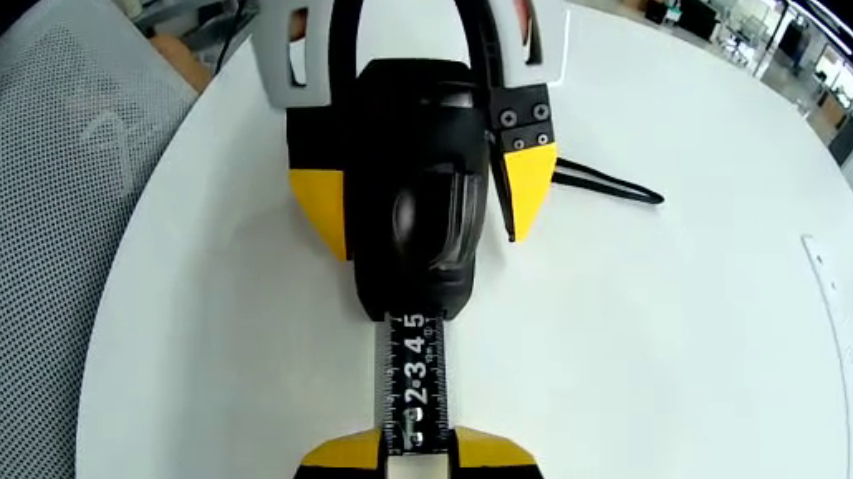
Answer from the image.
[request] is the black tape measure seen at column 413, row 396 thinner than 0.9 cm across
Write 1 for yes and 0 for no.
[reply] 0
